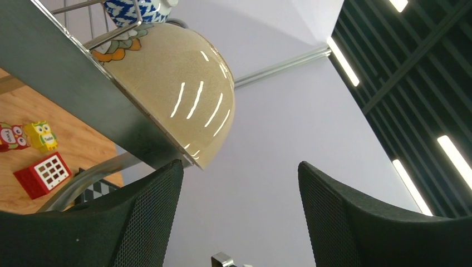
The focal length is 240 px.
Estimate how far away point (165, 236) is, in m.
0.119
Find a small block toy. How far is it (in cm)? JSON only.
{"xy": [40, 177], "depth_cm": 47.2}
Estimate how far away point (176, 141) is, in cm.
14.0
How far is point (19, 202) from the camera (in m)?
0.446
